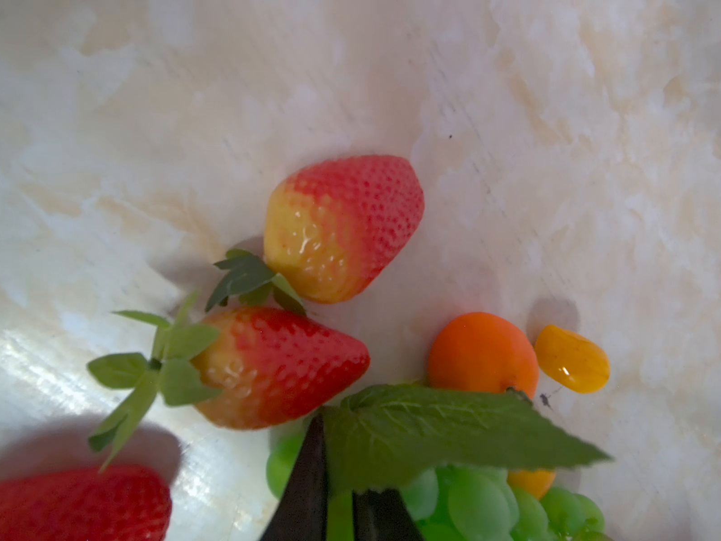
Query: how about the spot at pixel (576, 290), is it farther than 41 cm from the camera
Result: No
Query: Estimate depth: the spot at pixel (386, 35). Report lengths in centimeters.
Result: ~11.3 cm
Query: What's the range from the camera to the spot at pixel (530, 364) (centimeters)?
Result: ~12.3 cm
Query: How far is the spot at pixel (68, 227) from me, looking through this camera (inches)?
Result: ~3.2 in
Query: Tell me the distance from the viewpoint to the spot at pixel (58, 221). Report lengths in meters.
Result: ~0.080 m
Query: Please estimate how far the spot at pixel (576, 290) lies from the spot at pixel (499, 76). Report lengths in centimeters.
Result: ~11.2 cm
